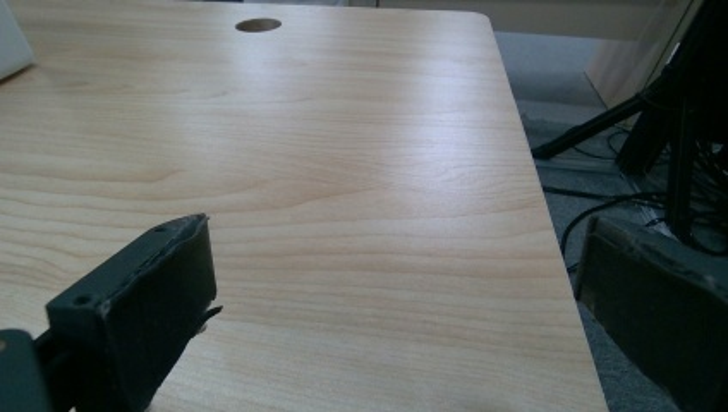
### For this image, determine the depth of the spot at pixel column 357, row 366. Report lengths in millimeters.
127

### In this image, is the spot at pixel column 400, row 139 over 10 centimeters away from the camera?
Yes

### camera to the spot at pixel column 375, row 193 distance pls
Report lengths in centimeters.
19.5

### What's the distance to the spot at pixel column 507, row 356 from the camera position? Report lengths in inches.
5.1

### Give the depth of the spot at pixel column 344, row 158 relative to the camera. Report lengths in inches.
8.6

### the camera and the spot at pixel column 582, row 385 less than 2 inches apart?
No

